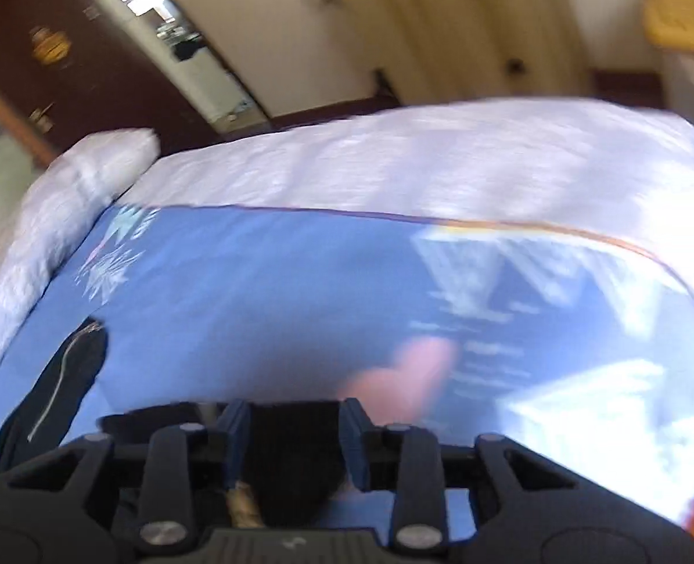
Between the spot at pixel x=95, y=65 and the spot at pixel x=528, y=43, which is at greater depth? The spot at pixel x=95, y=65
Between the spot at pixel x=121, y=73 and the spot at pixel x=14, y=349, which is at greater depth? The spot at pixel x=121, y=73
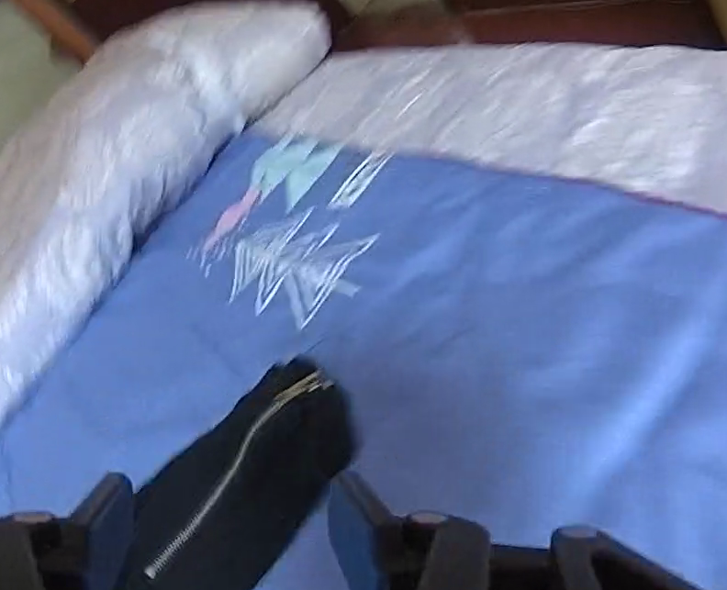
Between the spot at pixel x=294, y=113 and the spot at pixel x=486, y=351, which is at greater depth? The spot at pixel x=294, y=113
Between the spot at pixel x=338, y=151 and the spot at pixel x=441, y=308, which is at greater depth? The spot at pixel x=338, y=151
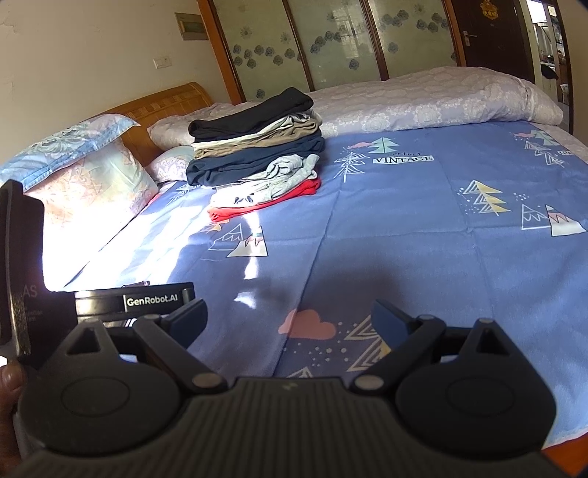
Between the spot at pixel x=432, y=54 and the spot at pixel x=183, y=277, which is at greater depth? The spot at pixel x=432, y=54
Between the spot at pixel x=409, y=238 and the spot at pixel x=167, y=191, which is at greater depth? The spot at pixel x=167, y=191
